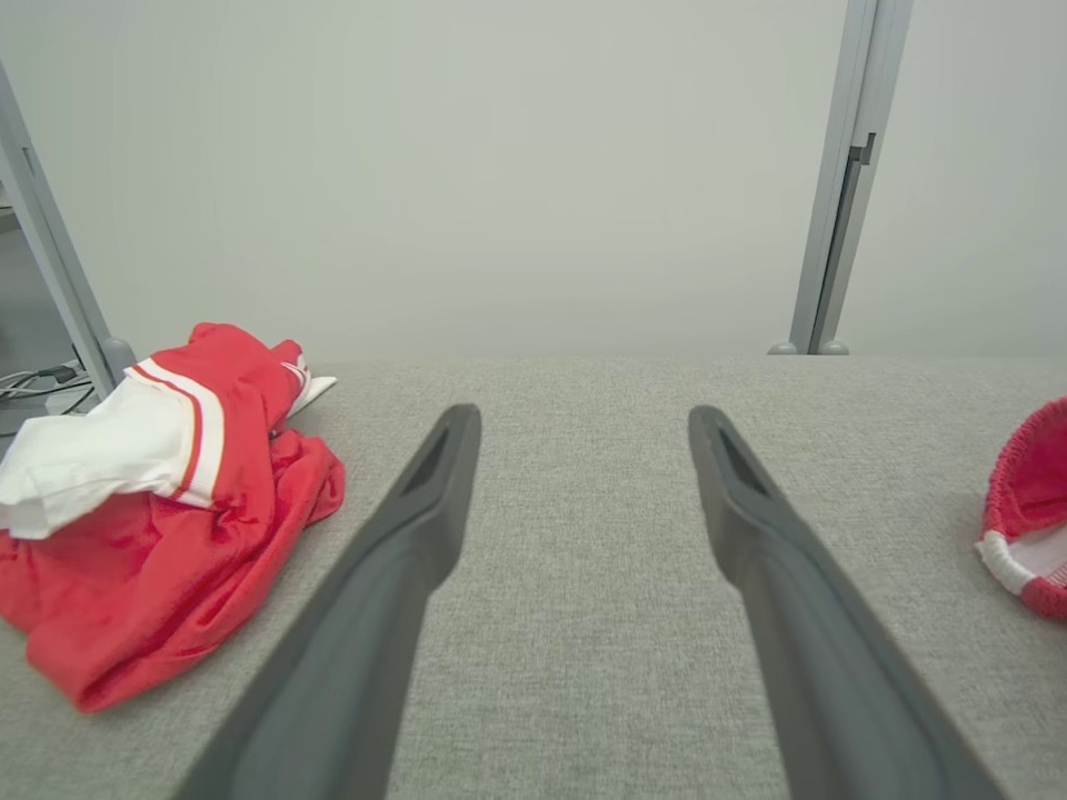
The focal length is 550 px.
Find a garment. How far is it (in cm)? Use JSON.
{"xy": [198, 553], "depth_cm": 20.7}
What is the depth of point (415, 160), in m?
0.630
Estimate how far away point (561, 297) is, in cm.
70.6
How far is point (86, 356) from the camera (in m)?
0.813
